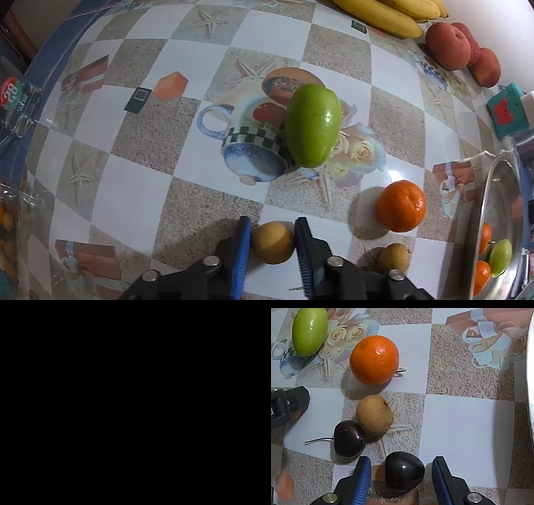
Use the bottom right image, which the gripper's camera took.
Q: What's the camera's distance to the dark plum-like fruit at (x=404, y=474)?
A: 11.4 cm
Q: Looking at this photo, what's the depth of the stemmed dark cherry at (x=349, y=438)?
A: 12.9 cm
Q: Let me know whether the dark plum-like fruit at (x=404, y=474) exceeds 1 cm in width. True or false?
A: true
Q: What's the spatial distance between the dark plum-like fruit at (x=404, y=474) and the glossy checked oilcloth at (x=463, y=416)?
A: 5.7 cm
